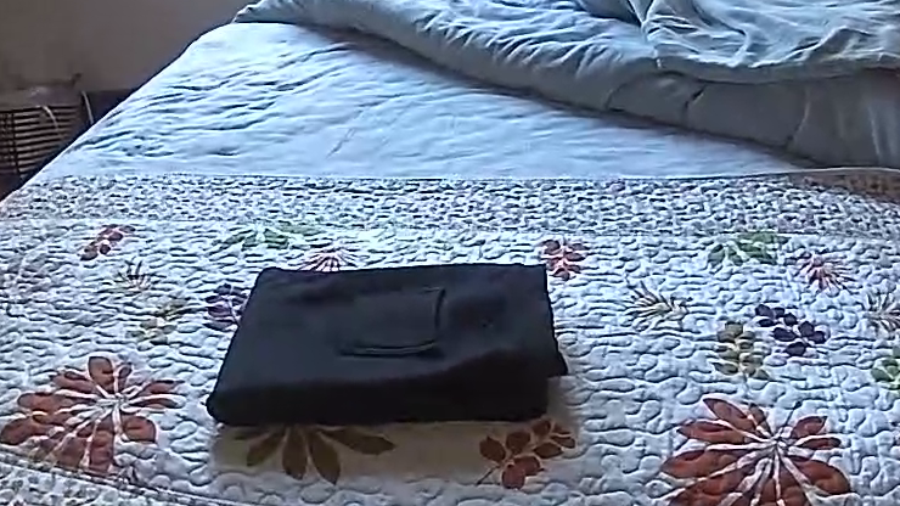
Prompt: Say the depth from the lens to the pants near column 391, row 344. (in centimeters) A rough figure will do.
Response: 68 cm

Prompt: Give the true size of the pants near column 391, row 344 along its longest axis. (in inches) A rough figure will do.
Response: 12 in

